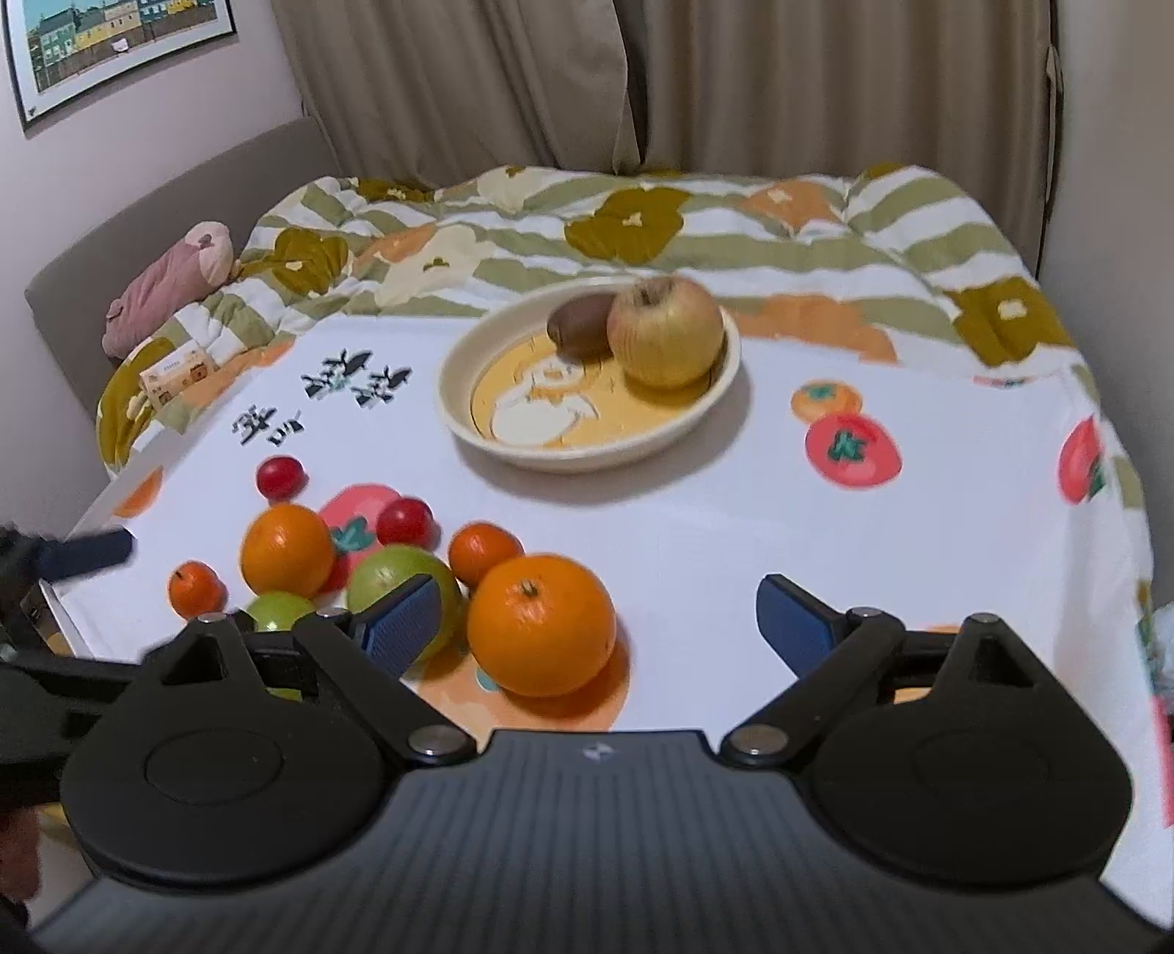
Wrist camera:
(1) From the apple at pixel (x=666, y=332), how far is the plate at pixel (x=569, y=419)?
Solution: 8.2 cm
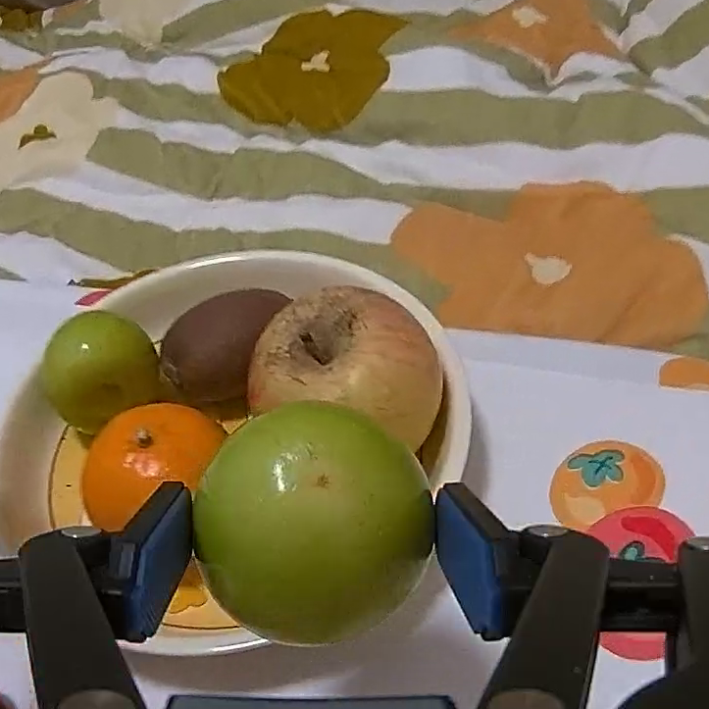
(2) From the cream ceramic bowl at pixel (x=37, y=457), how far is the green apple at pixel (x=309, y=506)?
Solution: 22.2 cm
